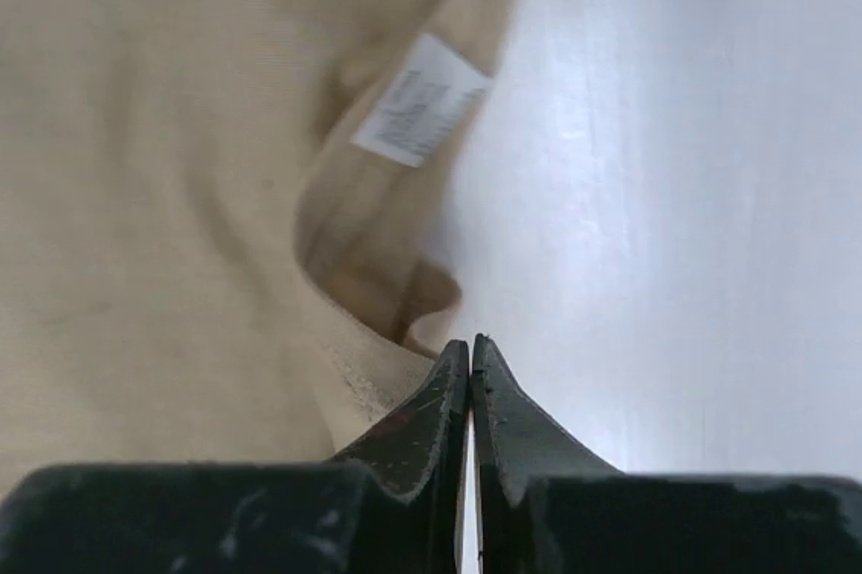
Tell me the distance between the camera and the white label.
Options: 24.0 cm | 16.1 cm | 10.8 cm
16.1 cm

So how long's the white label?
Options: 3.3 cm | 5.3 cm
3.3 cm

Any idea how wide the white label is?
2.1 cm.

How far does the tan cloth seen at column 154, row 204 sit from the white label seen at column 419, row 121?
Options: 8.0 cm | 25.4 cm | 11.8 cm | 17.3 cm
8.0 cm

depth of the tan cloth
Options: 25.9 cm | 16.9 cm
16.9 cm

